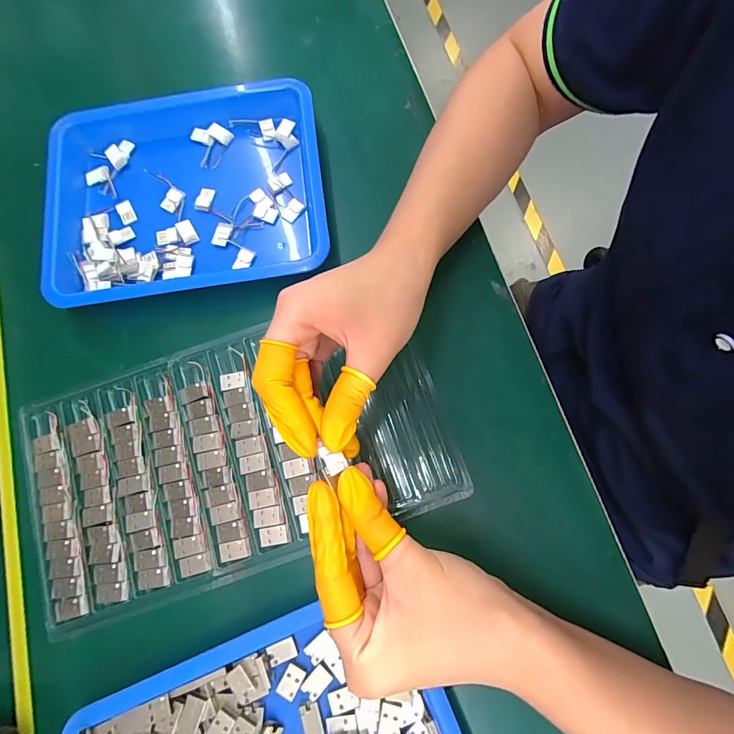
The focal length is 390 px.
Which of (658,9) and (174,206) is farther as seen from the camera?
(174,206)

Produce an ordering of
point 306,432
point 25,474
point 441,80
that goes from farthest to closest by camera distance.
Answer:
point 441,80 → point 25,474 → point 306,432

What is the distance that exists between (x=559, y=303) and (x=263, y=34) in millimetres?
393

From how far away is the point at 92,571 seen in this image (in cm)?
26.3

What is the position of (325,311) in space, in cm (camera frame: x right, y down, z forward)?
(-2.0, -2.7, 19.4)

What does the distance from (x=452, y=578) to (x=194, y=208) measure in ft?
1.055

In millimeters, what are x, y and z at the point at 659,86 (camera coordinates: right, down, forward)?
(166, -159, 224)

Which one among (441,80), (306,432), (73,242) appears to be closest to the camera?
(306,432)

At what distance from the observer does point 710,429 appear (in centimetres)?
24.0

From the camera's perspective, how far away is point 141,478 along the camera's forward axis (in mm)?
274

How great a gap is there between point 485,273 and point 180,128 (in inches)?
11.16

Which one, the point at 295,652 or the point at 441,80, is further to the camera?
the point at 441,80

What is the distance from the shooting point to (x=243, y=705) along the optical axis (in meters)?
0.238

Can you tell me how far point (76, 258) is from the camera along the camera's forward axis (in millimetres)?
310

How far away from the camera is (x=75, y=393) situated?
0.957ft

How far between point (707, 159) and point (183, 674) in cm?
39.4

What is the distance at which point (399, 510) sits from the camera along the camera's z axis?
26.2cm

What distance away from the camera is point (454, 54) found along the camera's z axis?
4.120ft

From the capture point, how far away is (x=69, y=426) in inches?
11.18

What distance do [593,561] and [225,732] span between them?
24.9 centimetres

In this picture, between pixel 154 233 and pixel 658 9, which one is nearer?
pixel 658 9

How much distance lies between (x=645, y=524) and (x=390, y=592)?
298mm

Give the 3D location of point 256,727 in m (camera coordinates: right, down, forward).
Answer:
(-0.066, 0.214, 0.234)
